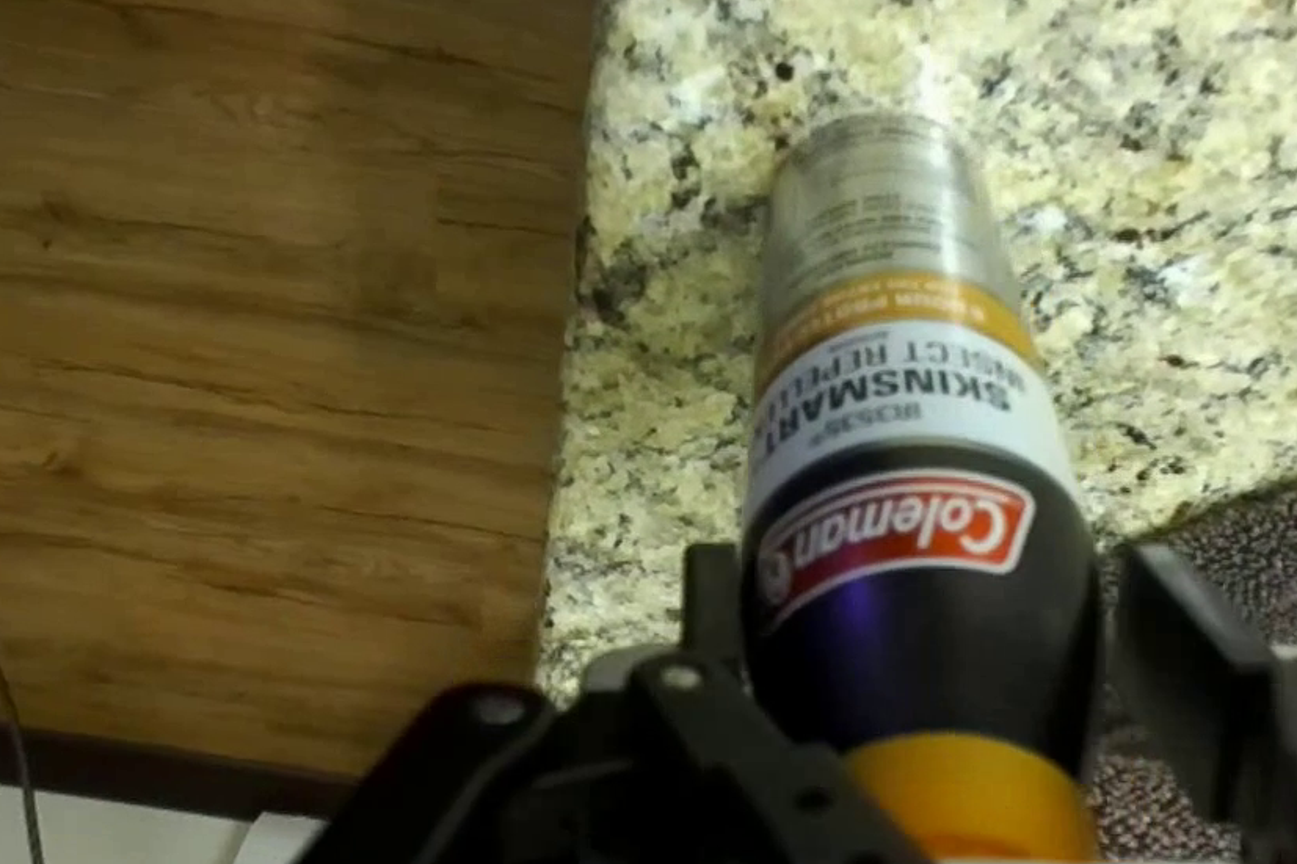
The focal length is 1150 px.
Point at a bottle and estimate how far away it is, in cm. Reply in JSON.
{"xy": [921, 562], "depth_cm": 14.7}
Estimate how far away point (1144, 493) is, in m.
0.319
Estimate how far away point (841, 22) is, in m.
0.250
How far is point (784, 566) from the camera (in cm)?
15.7
